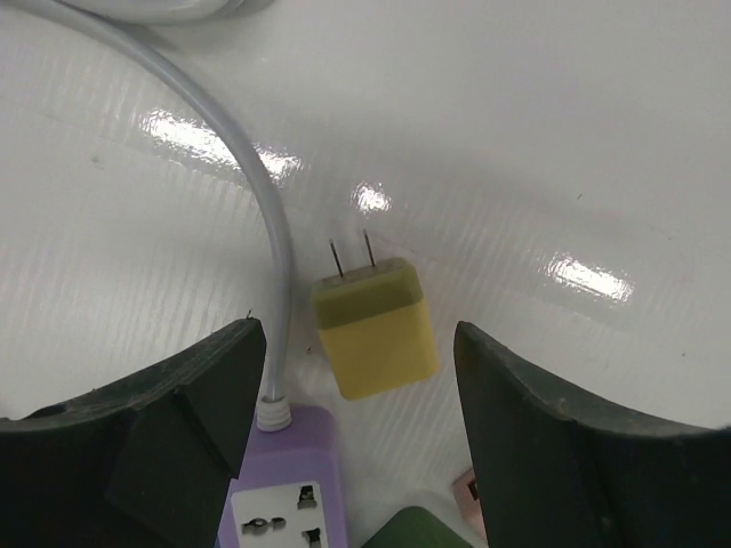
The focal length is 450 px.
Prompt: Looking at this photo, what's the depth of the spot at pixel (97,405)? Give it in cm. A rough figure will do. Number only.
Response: 8

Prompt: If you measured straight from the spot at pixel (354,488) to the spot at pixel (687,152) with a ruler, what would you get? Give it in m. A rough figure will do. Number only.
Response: 0.21

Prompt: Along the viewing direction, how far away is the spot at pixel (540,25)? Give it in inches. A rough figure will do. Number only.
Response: 7

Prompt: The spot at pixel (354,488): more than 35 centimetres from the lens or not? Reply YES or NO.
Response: NO

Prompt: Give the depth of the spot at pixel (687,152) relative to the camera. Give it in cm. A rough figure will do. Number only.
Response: 19

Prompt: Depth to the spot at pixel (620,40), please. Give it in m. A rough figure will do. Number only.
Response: 0.18

